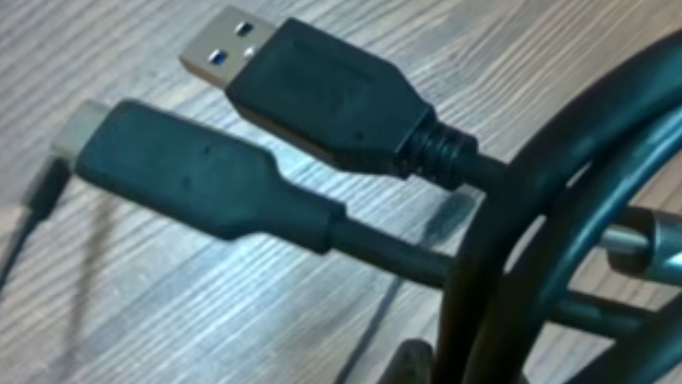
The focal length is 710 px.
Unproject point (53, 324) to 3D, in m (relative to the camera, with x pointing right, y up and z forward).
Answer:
(-0.126, -0.058, 0.353)

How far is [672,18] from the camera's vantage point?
387 mm

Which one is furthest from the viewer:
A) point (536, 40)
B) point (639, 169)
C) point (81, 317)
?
point (536, 40)

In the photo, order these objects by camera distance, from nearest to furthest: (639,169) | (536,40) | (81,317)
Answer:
1. (639,169)
2. (81,317)
3. (536,40)

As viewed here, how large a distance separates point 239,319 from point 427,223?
3.96 inches

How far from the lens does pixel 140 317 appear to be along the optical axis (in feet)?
1.16

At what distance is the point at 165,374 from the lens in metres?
0.35

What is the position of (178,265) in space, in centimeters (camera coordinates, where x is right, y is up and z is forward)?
(-7.4, -3.4, 35.8)

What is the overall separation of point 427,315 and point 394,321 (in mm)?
16

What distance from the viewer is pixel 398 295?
357mm

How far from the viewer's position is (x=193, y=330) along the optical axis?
13.93 inches

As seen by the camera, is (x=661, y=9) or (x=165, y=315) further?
(x=661, y=9)

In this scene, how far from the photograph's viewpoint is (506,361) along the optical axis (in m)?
0.08

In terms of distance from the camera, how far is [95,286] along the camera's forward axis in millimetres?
356

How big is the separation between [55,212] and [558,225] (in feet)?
1.06

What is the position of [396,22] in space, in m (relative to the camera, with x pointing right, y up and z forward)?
(0.031, 0.092, 0.382)

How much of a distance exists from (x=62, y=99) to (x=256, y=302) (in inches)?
5.38

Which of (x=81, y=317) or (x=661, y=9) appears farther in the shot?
(x=661, y=9)

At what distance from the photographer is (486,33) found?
0.38 m

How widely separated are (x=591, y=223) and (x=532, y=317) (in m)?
0.01

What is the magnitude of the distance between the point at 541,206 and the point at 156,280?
301mm

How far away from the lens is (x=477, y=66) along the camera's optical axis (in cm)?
37.9
